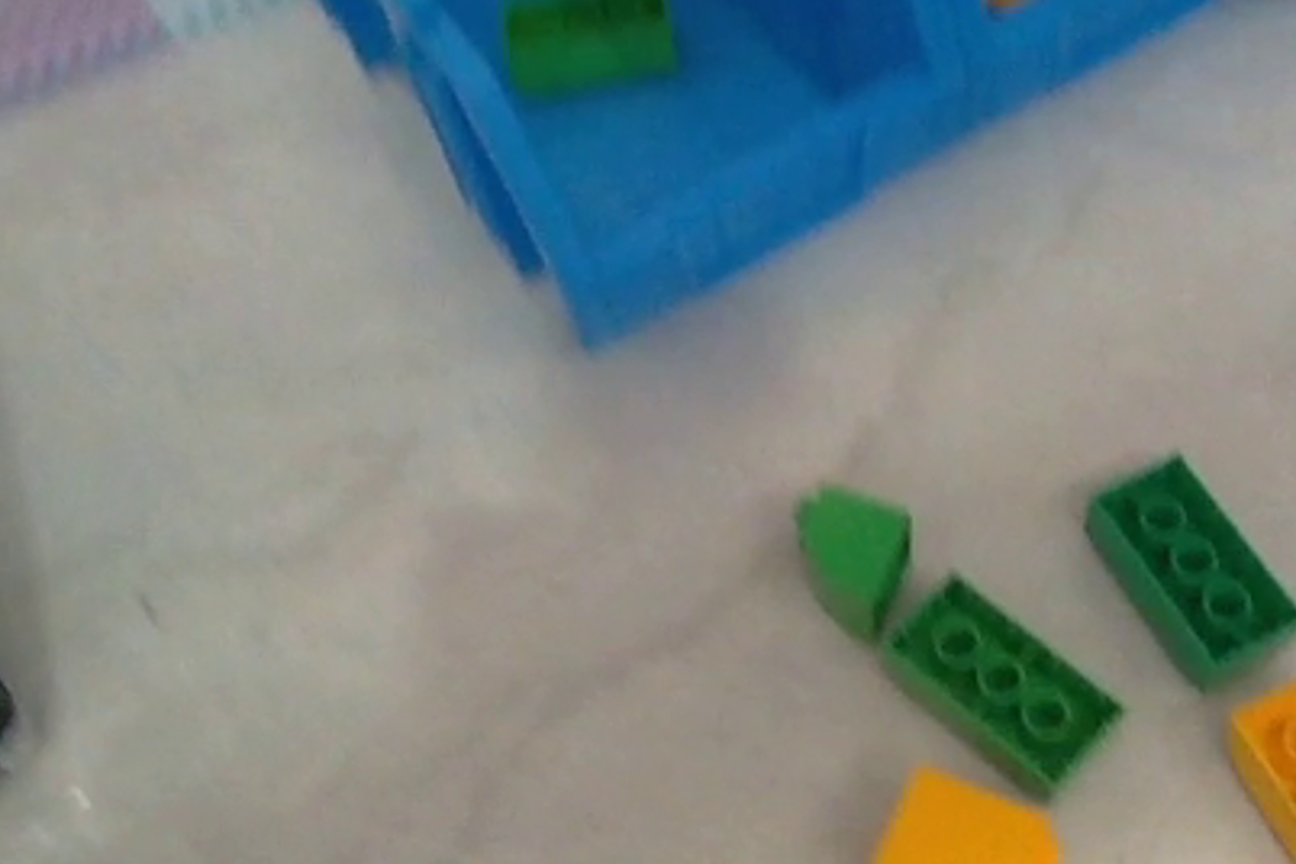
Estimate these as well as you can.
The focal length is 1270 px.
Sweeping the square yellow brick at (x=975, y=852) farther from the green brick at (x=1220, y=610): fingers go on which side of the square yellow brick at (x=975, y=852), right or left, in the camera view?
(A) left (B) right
B
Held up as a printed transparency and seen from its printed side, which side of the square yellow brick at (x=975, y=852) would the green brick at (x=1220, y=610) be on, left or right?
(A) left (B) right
B
